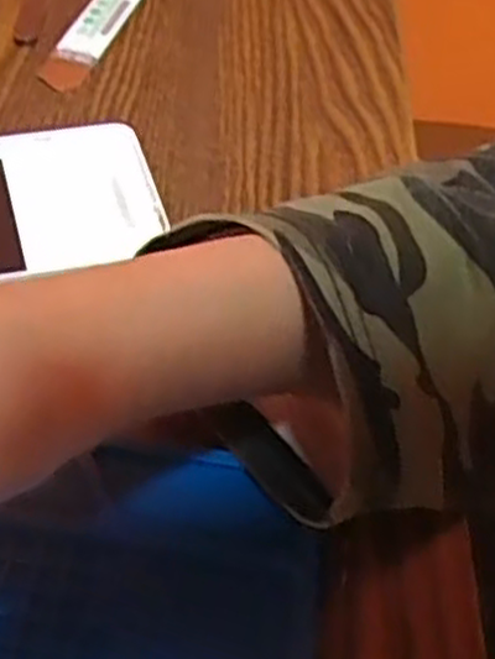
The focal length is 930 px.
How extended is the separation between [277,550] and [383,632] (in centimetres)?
3.5

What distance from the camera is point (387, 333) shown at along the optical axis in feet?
0.78

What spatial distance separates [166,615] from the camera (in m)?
0.24

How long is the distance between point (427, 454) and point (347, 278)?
0.05m

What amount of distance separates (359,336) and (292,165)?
0.527 ft

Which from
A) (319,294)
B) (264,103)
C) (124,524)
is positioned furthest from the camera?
(264,103)

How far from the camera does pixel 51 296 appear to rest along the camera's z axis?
0.19 m

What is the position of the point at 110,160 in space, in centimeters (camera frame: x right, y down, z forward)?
(-5.2, -6.4, 35.9)

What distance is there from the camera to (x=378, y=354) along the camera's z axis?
235mm

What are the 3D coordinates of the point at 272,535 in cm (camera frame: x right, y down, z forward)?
(0.7, 5.8, 25.5)

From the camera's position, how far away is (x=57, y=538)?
0.25 m

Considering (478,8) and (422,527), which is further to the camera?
(478,8)

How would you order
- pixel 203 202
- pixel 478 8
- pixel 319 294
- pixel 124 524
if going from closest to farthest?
pixel 319 294 → pixel 124 524 → pixel 203 202 → pixel 478 8

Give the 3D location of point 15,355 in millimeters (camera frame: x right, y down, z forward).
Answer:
(-45, 5, 176)

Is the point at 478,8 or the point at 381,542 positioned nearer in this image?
the point at 381,542

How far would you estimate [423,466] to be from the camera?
0.814 feet

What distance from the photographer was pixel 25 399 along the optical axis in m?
0.17

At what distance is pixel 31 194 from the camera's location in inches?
13.74

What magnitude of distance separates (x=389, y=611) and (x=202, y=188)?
0.18m

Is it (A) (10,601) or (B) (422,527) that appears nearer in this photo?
(A) (10,601)

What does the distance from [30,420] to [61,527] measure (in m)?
0.08

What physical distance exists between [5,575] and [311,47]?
294 millimetres

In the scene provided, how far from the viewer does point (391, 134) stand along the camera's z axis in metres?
0.40
